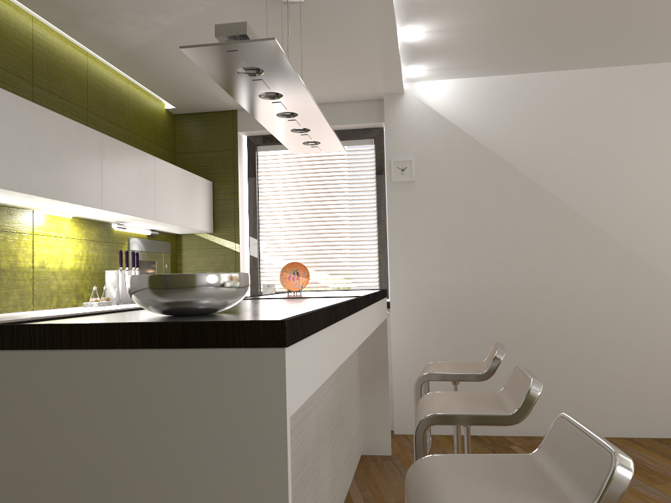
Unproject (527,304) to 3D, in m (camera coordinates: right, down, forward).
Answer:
(1.45, 0.40, 4.39)

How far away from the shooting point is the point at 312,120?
111 inches

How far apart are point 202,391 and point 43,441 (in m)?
0.36

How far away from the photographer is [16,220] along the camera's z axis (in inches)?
119

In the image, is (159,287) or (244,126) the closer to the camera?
(159,287)

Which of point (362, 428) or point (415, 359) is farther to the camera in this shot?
point (415, 359)

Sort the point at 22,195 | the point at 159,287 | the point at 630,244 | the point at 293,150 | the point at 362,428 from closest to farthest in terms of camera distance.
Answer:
1. the point at 159,287
2. the point at 22,195
3. the point at 293,150
4. the point at 362,428
5. the point at 630,244

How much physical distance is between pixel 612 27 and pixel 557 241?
4.98ft

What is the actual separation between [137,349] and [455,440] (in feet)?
7.23

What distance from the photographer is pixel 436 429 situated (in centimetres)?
445

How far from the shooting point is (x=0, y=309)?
2.89 meters

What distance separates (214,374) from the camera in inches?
45.6

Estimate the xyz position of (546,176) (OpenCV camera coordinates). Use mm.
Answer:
(1602, -569, 4406)

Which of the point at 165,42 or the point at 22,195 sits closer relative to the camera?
the point at 22,195

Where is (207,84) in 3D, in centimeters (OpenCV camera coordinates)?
(-94, -123, 428)

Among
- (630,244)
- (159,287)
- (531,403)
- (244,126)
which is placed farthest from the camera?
(244,126)

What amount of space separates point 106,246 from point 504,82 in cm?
316

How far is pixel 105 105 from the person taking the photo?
154 inches

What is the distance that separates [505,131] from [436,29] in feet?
3.86

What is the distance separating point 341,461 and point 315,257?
85.0 inches

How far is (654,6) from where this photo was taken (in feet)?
11.1

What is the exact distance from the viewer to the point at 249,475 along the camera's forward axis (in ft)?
3.73

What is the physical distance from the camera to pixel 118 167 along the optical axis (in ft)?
11.2
